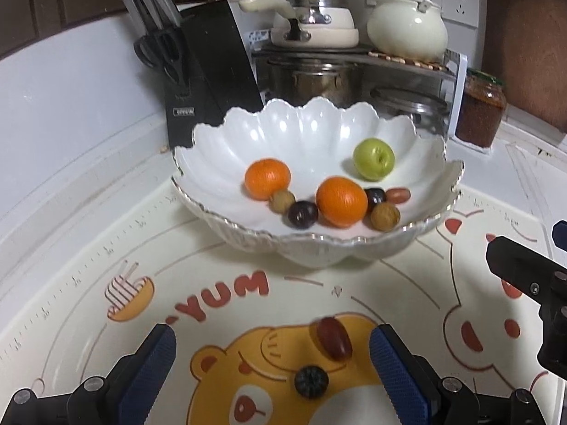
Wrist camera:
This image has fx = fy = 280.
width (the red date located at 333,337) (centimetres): 2.0
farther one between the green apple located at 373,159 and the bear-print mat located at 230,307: green apple
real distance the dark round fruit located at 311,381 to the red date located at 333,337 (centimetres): 3.3
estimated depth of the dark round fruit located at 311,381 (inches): 6.1
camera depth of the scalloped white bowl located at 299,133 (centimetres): 35.6
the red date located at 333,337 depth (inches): 6.9
